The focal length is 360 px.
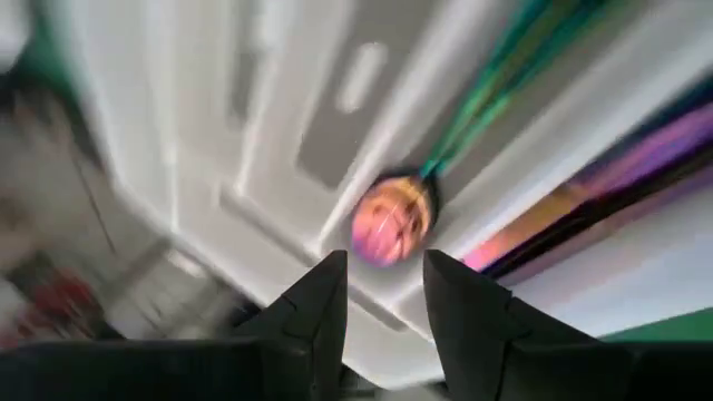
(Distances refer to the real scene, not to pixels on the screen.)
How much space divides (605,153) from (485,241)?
63 mm

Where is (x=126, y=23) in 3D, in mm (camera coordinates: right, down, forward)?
(-140, -108, 214)

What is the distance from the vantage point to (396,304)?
0.233 m

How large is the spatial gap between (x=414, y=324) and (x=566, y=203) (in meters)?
0.122

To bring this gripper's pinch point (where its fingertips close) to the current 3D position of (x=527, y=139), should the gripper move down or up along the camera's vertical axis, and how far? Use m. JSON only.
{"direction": "up", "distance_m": 0.047}

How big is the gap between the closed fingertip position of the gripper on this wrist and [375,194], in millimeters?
92

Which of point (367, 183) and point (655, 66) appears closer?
point (655, 66)

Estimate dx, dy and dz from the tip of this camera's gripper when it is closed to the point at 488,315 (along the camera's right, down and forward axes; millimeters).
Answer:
(15, 3, -40)

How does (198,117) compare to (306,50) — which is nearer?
(306,50)

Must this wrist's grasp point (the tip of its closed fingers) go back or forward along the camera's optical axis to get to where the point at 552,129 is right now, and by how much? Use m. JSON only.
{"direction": "forward", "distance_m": 0.035}

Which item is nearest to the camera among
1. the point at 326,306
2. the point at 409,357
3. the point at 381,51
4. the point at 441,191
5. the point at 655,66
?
the point at 326,306

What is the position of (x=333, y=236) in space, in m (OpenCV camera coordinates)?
(-0.016, 0.020, 0.228)

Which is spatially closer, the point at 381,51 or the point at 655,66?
the point at 655,66

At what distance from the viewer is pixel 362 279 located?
0.238 metres

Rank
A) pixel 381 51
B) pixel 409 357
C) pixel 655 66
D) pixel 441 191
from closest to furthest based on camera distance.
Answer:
pixel 655 66 → pixel 381 51 → pixel 441 191 → pixel 409 357

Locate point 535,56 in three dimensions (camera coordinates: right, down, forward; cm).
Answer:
(6.9, -5.8, 14.1)

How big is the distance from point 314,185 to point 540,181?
0.495 feet

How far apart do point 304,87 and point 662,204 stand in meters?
0.178

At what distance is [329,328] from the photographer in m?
0.068

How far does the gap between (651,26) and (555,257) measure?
10.9cm

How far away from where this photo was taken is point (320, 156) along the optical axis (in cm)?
23.7

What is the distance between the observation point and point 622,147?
0.447ft

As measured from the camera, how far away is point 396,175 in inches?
8.13

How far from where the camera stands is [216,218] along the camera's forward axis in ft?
1.137

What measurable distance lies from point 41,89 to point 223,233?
23.8cm

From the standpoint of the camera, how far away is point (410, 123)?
7.17 inches

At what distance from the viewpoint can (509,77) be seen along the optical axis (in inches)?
5.90
